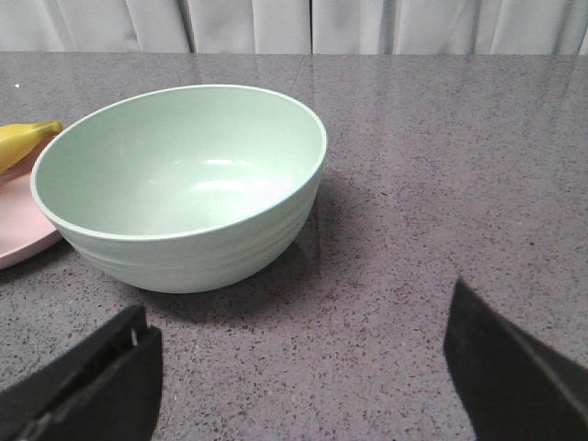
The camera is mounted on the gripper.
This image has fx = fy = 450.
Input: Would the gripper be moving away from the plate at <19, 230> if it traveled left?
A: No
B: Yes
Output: A
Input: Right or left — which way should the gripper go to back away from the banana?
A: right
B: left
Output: A
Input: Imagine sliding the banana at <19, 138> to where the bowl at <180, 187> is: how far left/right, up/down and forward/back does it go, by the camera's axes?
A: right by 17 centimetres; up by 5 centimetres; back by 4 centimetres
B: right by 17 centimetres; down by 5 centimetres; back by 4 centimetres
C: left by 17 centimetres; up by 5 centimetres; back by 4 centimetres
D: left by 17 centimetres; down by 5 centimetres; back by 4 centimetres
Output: B
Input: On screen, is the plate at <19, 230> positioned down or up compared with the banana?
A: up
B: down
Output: B
